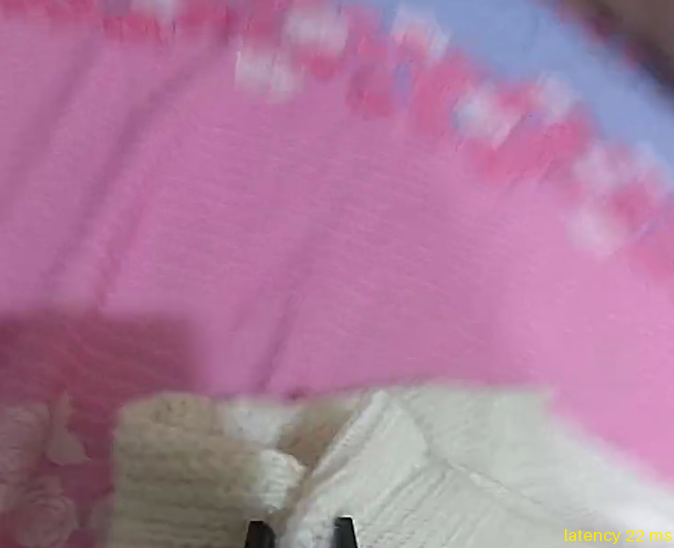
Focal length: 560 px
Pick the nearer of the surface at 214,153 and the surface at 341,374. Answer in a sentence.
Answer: The nearer to the camera, of the surface at 214,153 and the surface at 341,374, is the surface at 341,374.
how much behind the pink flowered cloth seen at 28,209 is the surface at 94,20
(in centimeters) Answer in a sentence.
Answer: In this image, the surface at 94,20 is behind the pink flowered cloth seen at 28,209 by roughly 6.7 centimeters.
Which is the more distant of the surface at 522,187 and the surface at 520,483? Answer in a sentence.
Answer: Given the surface at 522,187 and the surface at 520,483, the farther one from the lens is the surface at 522,187.
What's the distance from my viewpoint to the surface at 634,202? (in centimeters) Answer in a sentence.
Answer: The surface at 634,202 is at a depth of 34.3 centimeters.
